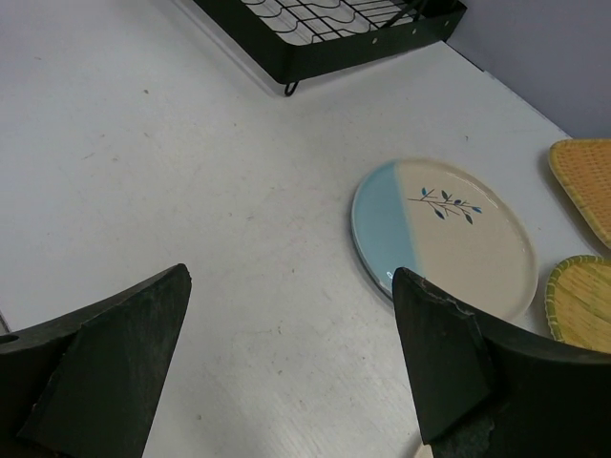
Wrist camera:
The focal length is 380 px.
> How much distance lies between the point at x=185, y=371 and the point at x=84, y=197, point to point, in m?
0.18 meters
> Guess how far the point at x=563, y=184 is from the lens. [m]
0.47 meters
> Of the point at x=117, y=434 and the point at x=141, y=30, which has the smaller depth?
the point at x=117, y=434
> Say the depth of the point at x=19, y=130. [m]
0.35 meters
